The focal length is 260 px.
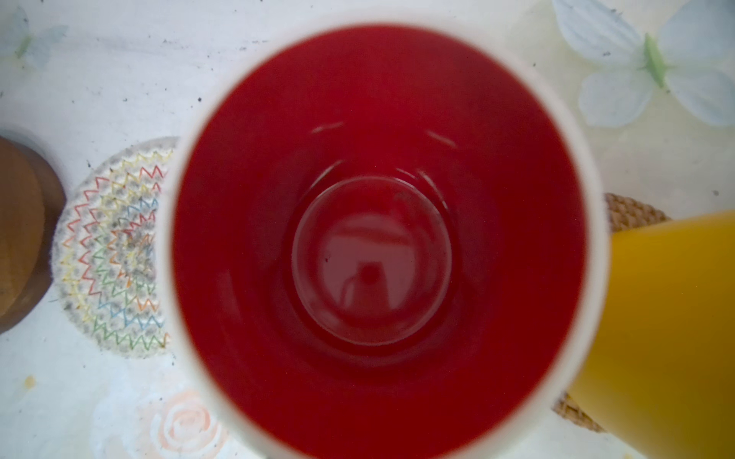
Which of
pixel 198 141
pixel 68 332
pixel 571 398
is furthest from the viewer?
pixel 68 332

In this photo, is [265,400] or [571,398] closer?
[265,400]

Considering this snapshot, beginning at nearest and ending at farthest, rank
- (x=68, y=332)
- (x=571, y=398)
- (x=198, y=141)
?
(x=198, y=141)
(x=571, y=398)
(x=68, y=332)

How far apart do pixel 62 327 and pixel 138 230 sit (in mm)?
64

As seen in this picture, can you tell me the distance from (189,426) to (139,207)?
108 mm

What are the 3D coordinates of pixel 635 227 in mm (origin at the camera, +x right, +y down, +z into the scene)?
(137, -8, 128)

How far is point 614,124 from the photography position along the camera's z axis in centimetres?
14.0

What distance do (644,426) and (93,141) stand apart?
27.0 cm

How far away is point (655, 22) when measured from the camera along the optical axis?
146mm

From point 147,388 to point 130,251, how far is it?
6.6cm

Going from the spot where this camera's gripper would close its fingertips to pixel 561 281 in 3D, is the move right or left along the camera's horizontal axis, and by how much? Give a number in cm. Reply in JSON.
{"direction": "right", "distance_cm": 4.1}

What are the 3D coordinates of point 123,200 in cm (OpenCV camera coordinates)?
(-12.6, -2.1, 13.7)

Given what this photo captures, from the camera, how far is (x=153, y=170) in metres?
0.139

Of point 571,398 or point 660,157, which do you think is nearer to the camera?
point 571,398

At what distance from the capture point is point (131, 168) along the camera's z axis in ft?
0.457

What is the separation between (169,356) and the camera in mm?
133

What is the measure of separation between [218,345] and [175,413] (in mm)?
117

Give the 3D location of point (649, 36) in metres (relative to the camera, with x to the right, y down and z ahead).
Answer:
(0.162, -0.109, 0.145)

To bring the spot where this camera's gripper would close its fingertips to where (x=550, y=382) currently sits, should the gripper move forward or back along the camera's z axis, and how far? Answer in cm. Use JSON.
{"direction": "back", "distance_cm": 5.0}

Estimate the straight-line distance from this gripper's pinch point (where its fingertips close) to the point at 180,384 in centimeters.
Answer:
9.9

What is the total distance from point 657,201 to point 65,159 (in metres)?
0.326

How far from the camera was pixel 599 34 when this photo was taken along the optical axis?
146 mm

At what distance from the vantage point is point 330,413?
0.059m

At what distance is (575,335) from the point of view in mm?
45

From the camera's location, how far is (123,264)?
133 mm

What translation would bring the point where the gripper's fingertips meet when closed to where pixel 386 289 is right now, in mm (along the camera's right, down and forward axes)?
(13, -30, 24)
